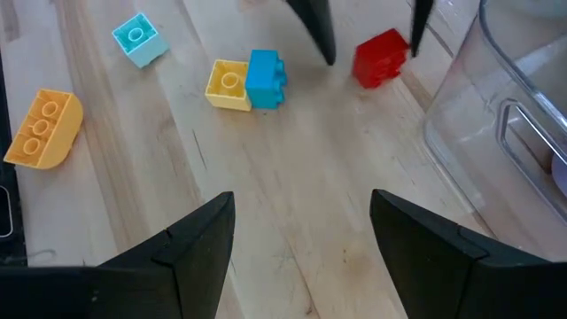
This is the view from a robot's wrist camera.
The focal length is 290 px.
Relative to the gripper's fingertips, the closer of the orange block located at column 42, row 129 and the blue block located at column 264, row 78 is the blue block.
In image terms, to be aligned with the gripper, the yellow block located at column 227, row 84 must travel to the right.
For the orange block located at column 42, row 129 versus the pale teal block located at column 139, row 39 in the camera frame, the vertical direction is down.
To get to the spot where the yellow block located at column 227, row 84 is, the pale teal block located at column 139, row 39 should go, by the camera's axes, 8 cm to the right, 4 cm down and 2 cm back.
